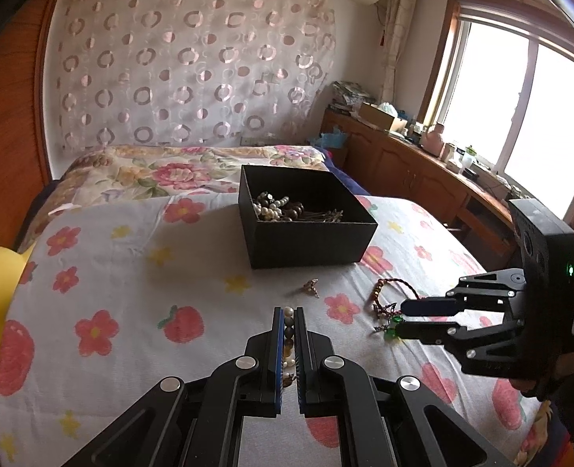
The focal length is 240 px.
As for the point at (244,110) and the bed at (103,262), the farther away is the point at (244,110).
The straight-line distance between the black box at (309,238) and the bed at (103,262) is 214 millimetres.
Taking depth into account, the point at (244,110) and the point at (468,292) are 2053 millimetres apart.
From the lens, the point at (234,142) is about 1982 millimetres away.
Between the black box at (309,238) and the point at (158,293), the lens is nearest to the point at (158,293).
